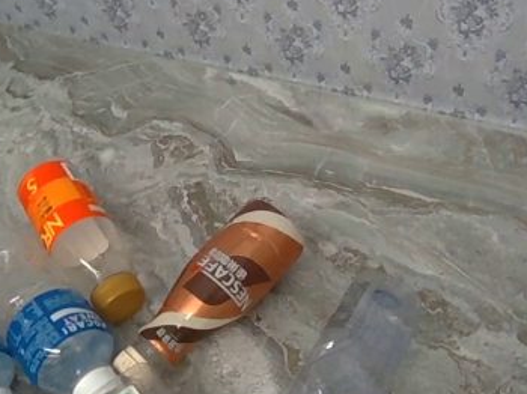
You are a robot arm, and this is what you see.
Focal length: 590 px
In this photo, which edge of the orange bottle near x=63, y=205 faces toward the brown bottle near x=225, y=278: left or right? -> Right.
If a tool sweeps the brown bottle near x=225, y=278 leftward in the camera image, does the brown bottle near x=225, y=278 get closer to the orange bottle near x=63, y=205? -> Yes.
